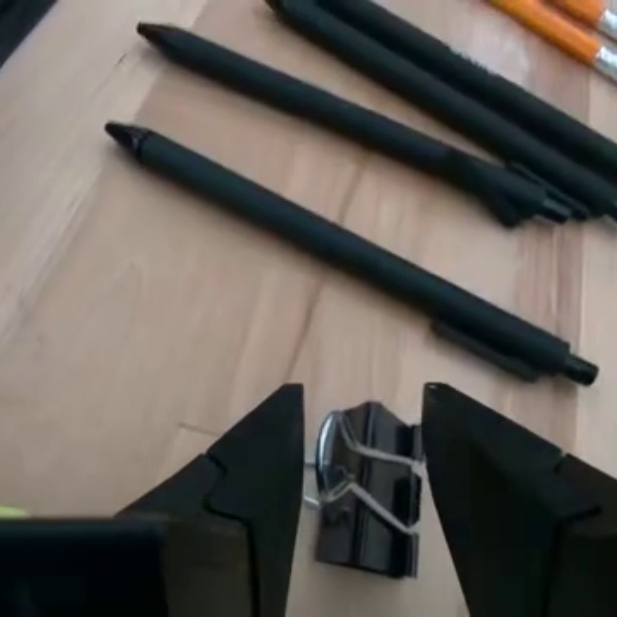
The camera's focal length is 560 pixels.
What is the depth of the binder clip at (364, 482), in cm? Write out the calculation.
Actual size ~ 3.4 cm
Edge pixels: (364, 403), (364, 569)
Size in the image = 569 - 403 = 166 px
Distance = focal length * actual size / size in the image = 560 * 3.4 / 166 = 11.5 cm
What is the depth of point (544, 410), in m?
0.139
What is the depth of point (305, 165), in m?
0.163
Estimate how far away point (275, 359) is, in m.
0.135
